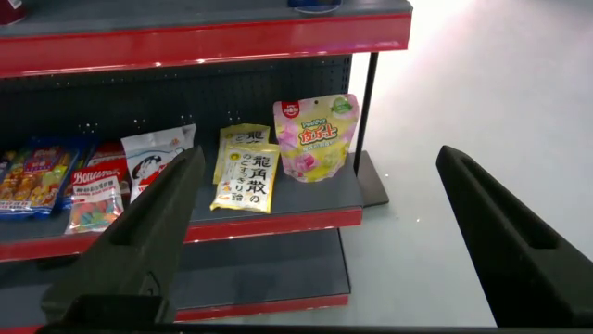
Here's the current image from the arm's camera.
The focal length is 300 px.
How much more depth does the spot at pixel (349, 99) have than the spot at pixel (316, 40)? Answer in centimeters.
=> 26.2 cm
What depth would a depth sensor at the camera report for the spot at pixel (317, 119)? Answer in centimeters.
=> 61.3 cm
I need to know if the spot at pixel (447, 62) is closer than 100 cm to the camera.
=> no
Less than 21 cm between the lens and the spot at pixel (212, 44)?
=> no
